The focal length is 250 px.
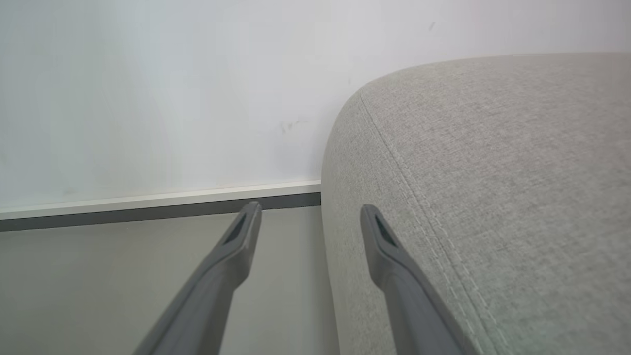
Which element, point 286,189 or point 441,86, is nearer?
point 441,86

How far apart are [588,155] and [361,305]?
140 mm

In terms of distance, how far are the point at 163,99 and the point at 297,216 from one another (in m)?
0.332

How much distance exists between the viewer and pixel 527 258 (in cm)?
9.4

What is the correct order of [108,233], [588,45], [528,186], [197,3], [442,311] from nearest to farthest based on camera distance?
[442,311] < [528,186] < [197,3] < [588,45] < [108,233]

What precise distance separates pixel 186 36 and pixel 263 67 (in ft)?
0.375

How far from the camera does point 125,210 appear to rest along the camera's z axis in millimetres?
554

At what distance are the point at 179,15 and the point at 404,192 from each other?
1.276 ft

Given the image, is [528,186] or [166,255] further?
[166,255]

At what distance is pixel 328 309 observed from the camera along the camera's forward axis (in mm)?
390

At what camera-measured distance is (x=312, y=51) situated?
392 millimetres

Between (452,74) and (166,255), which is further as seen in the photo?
(166,255)

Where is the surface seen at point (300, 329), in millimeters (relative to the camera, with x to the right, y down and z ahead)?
(-24, 234, 369)

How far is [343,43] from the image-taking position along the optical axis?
38.8 cm

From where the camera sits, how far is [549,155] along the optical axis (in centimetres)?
12.4

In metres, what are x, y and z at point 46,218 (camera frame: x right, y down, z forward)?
(-0.621, 0.092, 0.545)

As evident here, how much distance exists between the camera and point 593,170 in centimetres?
11.1

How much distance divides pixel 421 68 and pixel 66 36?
1.576 ft

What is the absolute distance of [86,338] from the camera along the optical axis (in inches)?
14.36

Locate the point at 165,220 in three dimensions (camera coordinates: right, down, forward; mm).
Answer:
(-345, 97, 565)

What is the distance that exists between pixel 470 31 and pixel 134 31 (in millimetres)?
491

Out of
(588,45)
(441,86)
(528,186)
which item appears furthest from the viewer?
(588,45)

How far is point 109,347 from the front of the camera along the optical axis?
35.5cm
